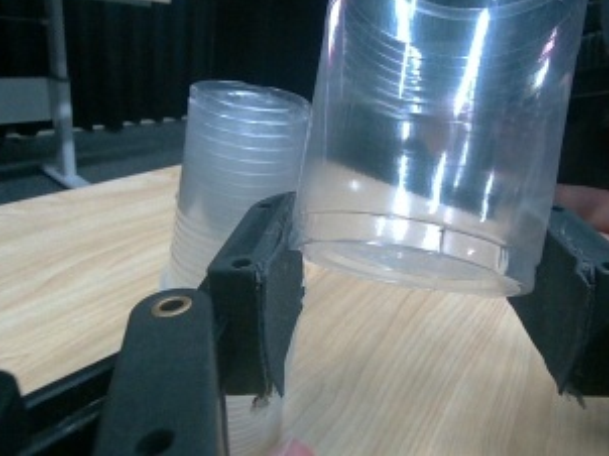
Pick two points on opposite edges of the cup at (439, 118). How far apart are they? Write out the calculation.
Real size ≈ 4.7 cm
Opposite edges: (313, 99), (562, 138)
Size in the image = √((562 − 313)² + (138 − 99)²) = 252 px
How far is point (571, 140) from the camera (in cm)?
18.0
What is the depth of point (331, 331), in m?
0.339
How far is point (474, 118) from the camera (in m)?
0.074
